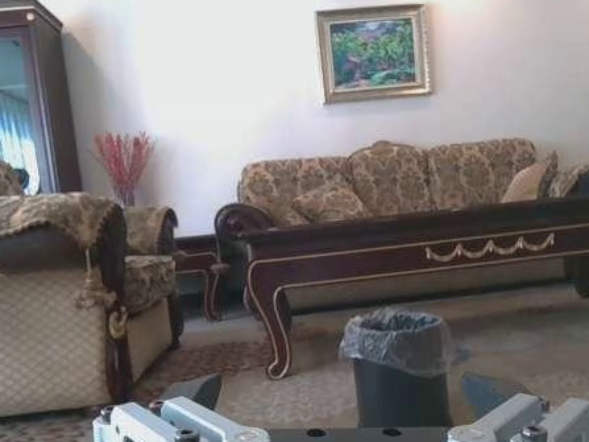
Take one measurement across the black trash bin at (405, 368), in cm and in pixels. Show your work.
Real span: about 21.3 cm
Opposite edges: (353, 368), (447, 368)
Span in the image = 447 - 353 = 94 px
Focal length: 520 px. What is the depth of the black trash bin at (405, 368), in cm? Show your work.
Depth = focal length * real span / span in the image = 520 * 21.3 / 94 = 117.8 cm
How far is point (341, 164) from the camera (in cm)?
362.4
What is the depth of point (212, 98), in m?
3.800
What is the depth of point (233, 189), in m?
3.866
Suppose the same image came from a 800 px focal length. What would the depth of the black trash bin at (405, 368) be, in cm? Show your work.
Depth = focal length * real span / span in the image = 800 * 21.3 / 94 = 181.3 cm
